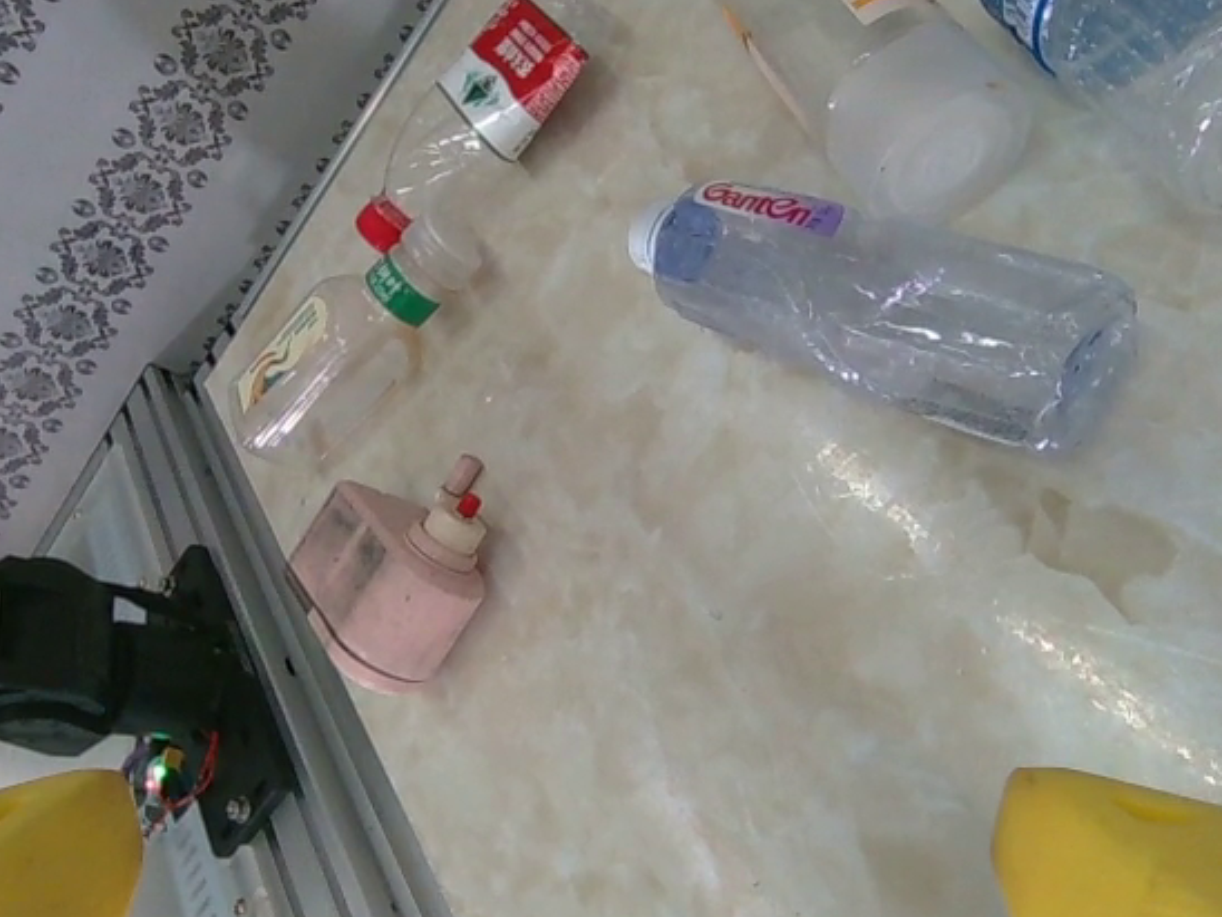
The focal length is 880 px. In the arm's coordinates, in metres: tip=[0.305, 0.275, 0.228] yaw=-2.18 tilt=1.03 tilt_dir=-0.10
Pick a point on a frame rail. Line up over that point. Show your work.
Frame rail: at (351, 877)
Going straight down, the gripper lands at: (1038, 828)
Offset right in the image ≈ -0.305 m
Offset up in the image ≈ -0.016 m
Image right, in the arm's axes = (cos(yaw), sin(yaw)) = (cos(-2.18), sin(-2.18)) = (-0.572, -0.820)
Image up, in the arm's axes = (-sin(yaw), cos(yaw)) = (0.820, -0.572)
Move = offset right · image right + offset up · image up = -0.305 · (-0.572, -0.820) + (-0.016) · (0.820, -0.572) = (0.161, 0.259) m
New position = tip + move = (0.305, 0.275) + (0.161, 0.259) = (0.466, 0.534) m
Length of the move = √(0.161² + 0.259²) = 0.305 m
Already lined up (within 0.02 m)? 0.305 ≥ 0.02, so no
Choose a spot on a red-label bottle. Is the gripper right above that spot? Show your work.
Red-label bottle: at (513, 61)
Going straight down, the gripper lands at: (1038, 828)
Offset right in the image ≈ -0.159 m
Offset up in the image ≈ 0.364 m
Image right, in the arm's axes = (cos(yaw), sin(yaw)) = (cos(-2.18), sin(-2.18)) = (-0.572, -0.820)
Image up, in the arm's axes = (-sin(yaw), cos(yaw)) = (0.820, -0.572)
Move = offset right · image right + offset up · image up = -0.159 · (-0.572, -0.820) + 0.364 · (0.820, -0.572) = (0.389, -0.078) m
New position = tip + move = (0.305, 0.275) + (0.389, -0.078) = (0.694, 0.197) m
Length of the move = √(0.389² + (-0.078)²) = 0.397 m
Lined up (within 0.02 m)? 0.397 ≥ 0.02, so no
